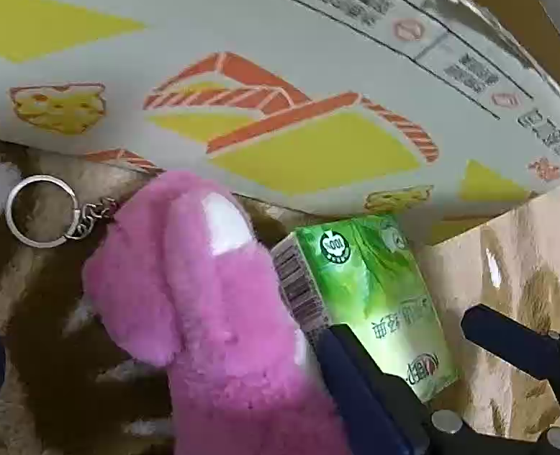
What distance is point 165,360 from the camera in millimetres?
105

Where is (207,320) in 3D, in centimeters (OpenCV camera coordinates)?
(-1.6, 2.1, 9.8)

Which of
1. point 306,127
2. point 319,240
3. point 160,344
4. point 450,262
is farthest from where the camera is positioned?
point 450,262

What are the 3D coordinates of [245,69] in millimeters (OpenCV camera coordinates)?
(-7, -37, 100)

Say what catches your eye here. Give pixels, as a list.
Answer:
- metal key ring (42,210)

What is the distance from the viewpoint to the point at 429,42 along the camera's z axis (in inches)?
3.60

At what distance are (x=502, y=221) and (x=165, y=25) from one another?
29.2cm

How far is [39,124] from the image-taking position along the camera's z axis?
0.375 feet

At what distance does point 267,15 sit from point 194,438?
0.099 metres

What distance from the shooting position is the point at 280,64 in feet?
0.324

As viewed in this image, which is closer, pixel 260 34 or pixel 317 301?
pixel 260 34

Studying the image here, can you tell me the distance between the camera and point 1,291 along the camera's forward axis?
4.49 inches

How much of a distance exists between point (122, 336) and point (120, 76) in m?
0.066

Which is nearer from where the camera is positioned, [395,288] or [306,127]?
[306,127]

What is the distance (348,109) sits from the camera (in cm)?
11.7

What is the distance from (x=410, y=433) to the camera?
7.7cm

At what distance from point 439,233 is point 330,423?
0.440ft

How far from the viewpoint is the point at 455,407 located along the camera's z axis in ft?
0.715
